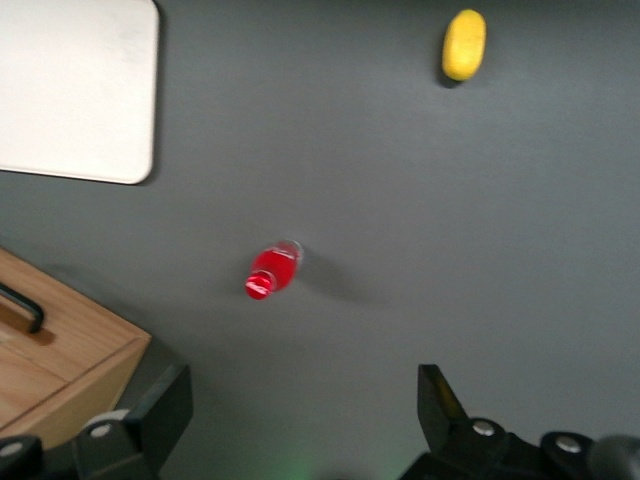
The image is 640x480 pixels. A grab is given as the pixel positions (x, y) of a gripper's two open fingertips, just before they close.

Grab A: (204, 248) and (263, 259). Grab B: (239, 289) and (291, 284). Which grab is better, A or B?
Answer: B

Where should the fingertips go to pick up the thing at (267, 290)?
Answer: [[236, 268], [295, 277]]

